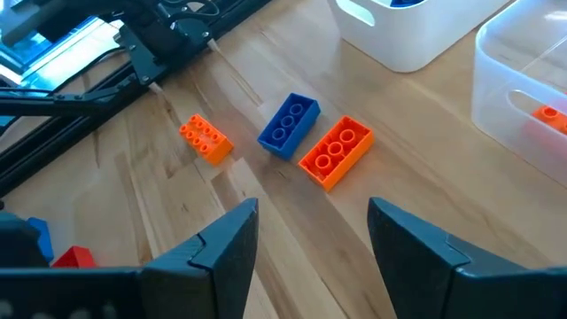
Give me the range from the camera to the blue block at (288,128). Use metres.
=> 0.286
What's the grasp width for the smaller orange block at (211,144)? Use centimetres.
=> 3.1
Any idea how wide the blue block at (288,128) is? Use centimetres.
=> 3.9
